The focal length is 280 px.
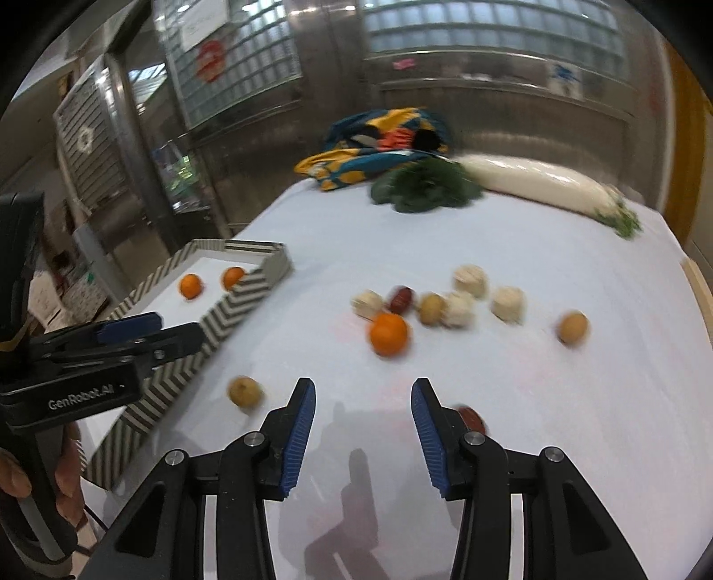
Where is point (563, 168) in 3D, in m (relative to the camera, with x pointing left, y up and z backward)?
(-0.327, 0.238, -0.300)

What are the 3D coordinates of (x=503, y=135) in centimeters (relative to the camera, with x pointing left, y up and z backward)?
(-32.8, 41.1, -45.8)

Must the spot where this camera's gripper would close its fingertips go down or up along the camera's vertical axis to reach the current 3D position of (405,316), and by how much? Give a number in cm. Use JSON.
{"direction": "up", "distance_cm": 3.7}

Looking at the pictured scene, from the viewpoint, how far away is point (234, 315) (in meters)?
0.26

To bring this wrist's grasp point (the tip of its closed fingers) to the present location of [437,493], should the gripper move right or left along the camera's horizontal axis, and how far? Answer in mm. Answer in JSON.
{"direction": "right", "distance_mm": 44}

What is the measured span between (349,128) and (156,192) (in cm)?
167.0

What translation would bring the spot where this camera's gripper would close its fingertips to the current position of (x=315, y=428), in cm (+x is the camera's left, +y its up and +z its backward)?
(3.0, -3.9, -4.5)

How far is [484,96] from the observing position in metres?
0.41

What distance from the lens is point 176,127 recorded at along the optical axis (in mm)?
793

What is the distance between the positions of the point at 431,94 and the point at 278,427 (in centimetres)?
68.9

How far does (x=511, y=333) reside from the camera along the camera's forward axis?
0.20m

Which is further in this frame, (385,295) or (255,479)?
(385,295)

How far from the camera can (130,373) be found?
0.271 ft

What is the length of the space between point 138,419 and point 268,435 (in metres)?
0.19

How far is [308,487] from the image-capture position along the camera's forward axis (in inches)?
5.71

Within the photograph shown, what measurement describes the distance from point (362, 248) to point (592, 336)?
0.871 ft

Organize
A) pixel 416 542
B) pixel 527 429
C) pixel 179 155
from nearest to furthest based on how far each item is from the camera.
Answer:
pixel 416 542
pixel 527 429
pixel 179 155

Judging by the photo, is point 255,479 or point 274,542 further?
point 274,542

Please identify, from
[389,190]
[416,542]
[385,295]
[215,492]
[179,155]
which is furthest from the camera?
[179,155]

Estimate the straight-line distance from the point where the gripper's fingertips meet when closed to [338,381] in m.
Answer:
0.07

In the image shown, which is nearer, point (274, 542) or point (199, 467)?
point (199, 467)

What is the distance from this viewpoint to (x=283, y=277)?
30.9cm

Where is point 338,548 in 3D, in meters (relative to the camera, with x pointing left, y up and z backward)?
(0.011, -0.130, -0.115)

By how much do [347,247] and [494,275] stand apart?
17.6cm

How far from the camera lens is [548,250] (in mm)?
263

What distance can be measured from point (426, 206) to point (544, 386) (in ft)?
0.99

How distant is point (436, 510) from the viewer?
12.2cm
